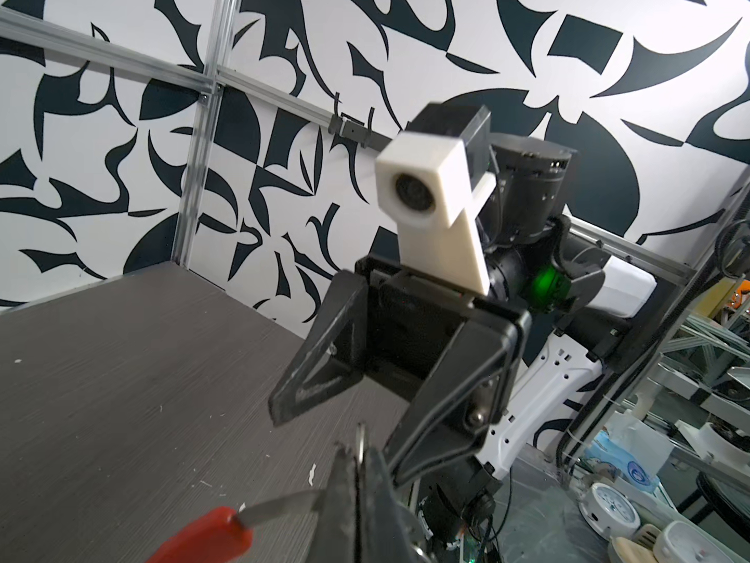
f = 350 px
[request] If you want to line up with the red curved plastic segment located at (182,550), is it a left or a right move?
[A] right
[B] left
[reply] B
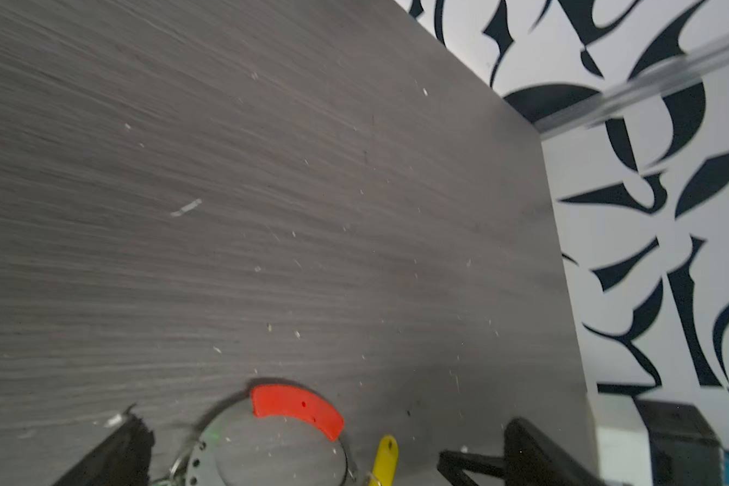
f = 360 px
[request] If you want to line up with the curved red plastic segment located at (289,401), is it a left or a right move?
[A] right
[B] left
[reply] B
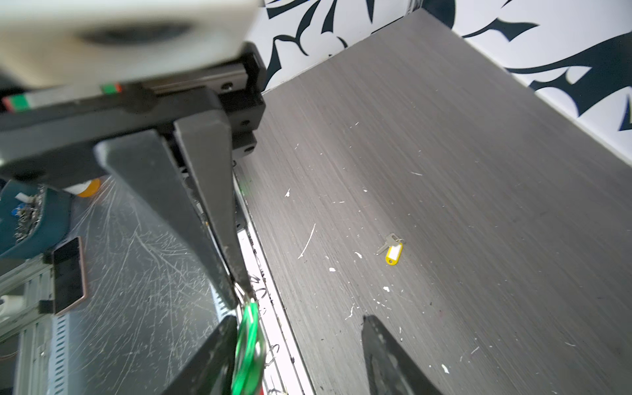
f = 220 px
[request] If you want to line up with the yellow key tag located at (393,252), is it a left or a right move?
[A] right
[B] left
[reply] A
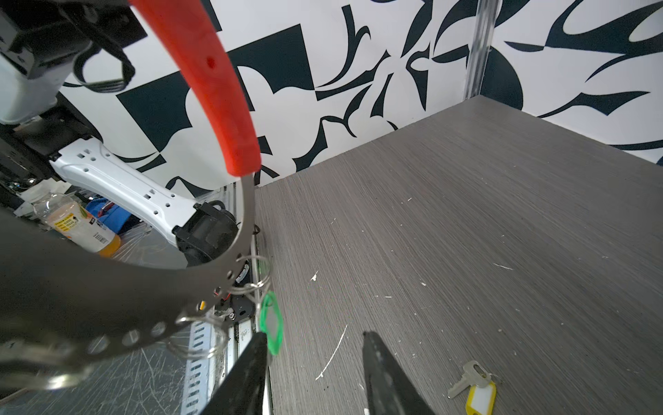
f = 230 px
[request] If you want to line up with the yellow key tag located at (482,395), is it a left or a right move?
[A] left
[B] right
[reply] B
